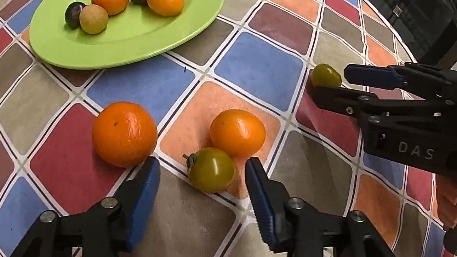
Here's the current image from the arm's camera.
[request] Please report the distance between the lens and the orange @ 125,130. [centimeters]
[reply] 11.2 cm
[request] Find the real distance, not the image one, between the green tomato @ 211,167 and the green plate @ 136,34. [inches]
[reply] 5.5 in
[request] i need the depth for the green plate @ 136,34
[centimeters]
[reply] 18.7 cm
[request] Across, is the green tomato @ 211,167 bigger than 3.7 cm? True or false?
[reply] false
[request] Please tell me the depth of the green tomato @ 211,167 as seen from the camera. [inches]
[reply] 4.5 in
